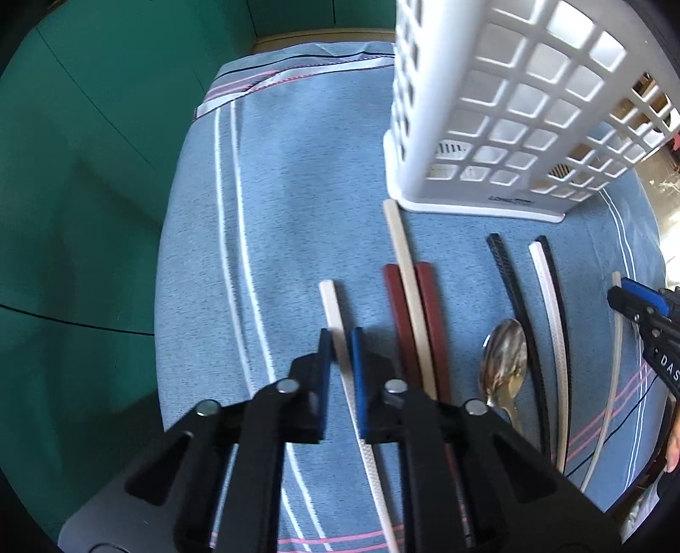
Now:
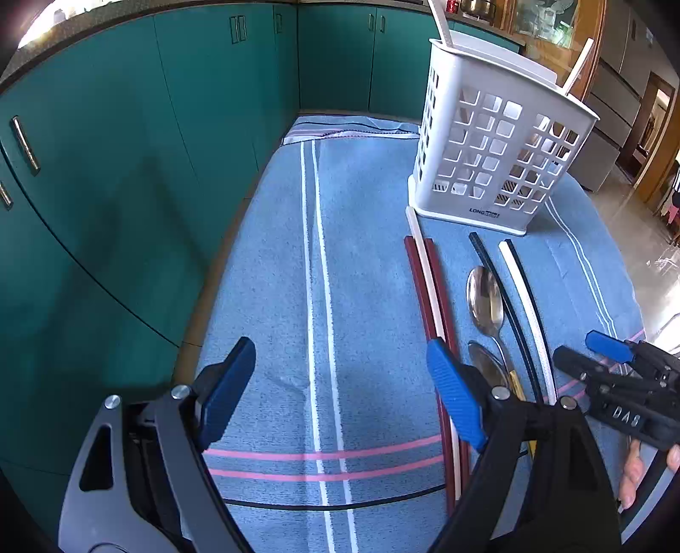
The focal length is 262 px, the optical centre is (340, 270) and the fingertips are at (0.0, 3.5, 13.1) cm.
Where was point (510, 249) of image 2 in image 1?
[545, 255]
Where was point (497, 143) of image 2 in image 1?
[561, 108]
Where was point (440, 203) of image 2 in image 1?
[441, 193]
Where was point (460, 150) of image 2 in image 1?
[486, 117]
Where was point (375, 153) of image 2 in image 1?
[327, 102]
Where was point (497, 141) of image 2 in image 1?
[563, 104]
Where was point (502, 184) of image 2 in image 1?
[551, 168]
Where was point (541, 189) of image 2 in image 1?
[604, 177]
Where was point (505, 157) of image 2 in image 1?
[569, 131]
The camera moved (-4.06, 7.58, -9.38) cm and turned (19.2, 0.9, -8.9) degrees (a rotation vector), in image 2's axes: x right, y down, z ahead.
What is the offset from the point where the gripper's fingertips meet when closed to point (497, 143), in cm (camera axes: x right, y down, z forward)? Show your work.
Match in image 1: (561, 108)
Lens distortion: too large to triangulate
Estimated depth ≈ 16.1 cm
Right of the camera ≈ 12.3 cm
Down from the camera ≈ -9.9 cm
Offset = (right, down, depth) - fingertips = (12.3, -9.9, 16.1) - (0.0, 3.5, 13.1) = (12.3, -13.4, 3.0) cm
If I closed now, would that point be between the fingertips? no
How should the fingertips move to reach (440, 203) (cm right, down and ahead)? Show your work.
Match in image 1: (441, 193)
Lens distortion: small
With the camera's turn undone = (441, 193) rotated by (-19.2, -0.9, 8.9) degrees = (437, 298)
Shift in y = 298 - 203 = 95 px
Pixels from centre = 298 - 270 = 28 px
Depth = (focal length × move down - pixels from centre × move ahead) / shift = (262 × 7.58 - 28 × (-9.38)) / 95 = (1985.96 - (-262.64)) / 95 = 2248.6 / 95 = 23.7 cm
Right of the camera ≈ 9.9 cm
Down from the camera ≈ -6.5 cm
Offset = (right, down, depth) - fingertips = (9.9, -6.5, 23.7) - (0.0, 3.5, 13.1) = (9.9, -10.0, 10.6) cm
If I closed now, would that point be between the fingertips? no
